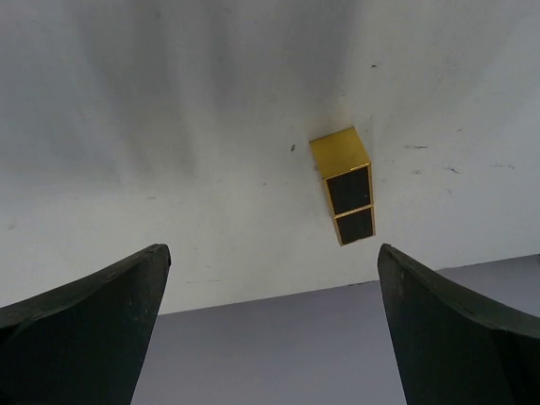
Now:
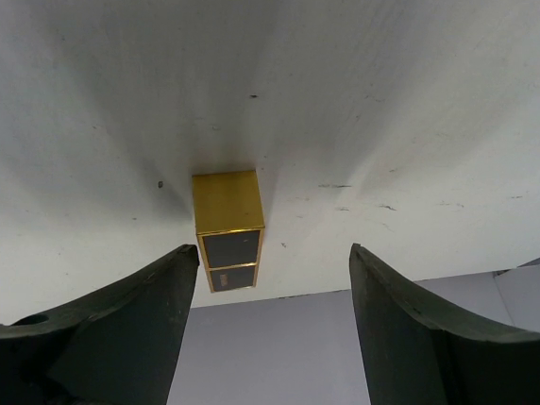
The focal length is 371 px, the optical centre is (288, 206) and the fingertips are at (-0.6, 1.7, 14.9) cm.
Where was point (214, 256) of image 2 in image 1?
[338, 201]
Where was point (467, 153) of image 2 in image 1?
[518, 110]
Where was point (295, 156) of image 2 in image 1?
[391, 117]
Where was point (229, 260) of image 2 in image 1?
[350, 204]
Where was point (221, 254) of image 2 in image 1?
[342, 198]
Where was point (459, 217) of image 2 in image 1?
[509, 181]
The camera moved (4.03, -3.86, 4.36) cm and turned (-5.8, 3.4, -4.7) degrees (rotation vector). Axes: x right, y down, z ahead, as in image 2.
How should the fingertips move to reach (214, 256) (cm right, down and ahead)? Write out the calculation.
Match in image 1: (338, 201)
Lens distortion: small
With the camera's turn undone = (338, 201) rotated by (5.8, -3.4, 4.7) degrees = (318, 167)
Disparity in x = 318 − 214 = 104 px
Pixels from centre = 318 − 288 = 30 px
Depth = (focal length × move right − pixels from centre × move ahead) / disparity = (371 × 4.03 − 30 × 4.36) / 104 = (1495.13 − 130.8) / 104 = 1364.33 / 104 = 13.1 cm
Right of the camera = (x − centre x) × depth / focal length = (214 − 288) × 13.1 / 371 = -2.6 cm
Down from the camera = (y − centre y) × depth / focal length = (256 − 206) × 13.1 / 371 = 1.8 cm
Offset = (right, down, depth) − fingertips = (-2.6, 1.8, 13.1) − (-0.6, 1.7, 14.9) = (-2.0, 0.1, -1.8) cm
Between the fingers? maybe
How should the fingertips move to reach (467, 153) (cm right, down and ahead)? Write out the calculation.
Match in image 1: (518, 110)
Lens distortion: small
With the camera's turn undone = (518, 110) rotated by (5.8, -3.4, 4.7) degrees = (503, 91)
Disparity in y = 91 − 153 = -62 px
Pixels from centre = 91 − 206 = -115 px
Depth = (focal length × move down − pixels from centre × move ahead) / disparity = (371 × (-3.86) − (-115) × 4.36) / (-62) = (-1432.06 − (-501.4)) / (-62) = -930.66 / (-62) = 15.0 cm
Right of the camera = (x − centre x) × depth / focal length = (467 − 288) × 15.0 / 371 = 7.2 cm
Down from the camera = (y − centre y) × depth / focal length = (153 − 206) × 15.0 / 371 = -2.1 cm
Offset = (right, down, depth) − fingertips = (7.2, -2.1, 15.0) − (-0.6, 1.7, 14.9) = (7.8, -3.8, 0.1) cm
Between the fingers? no
